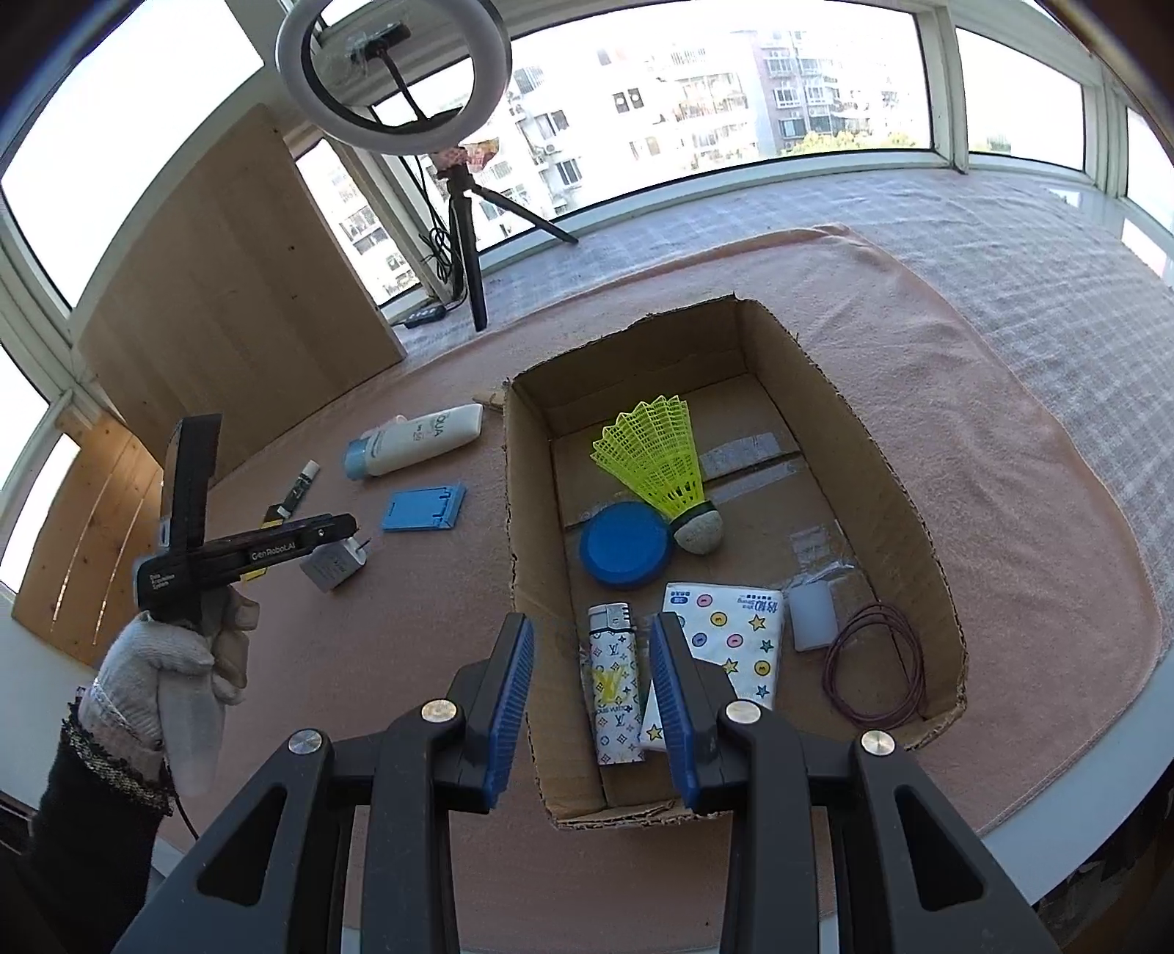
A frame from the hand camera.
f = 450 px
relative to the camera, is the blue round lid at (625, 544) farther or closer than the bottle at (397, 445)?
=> closer
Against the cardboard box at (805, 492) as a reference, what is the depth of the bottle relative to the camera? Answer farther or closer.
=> farther
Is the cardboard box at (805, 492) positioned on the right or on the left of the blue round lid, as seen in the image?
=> right
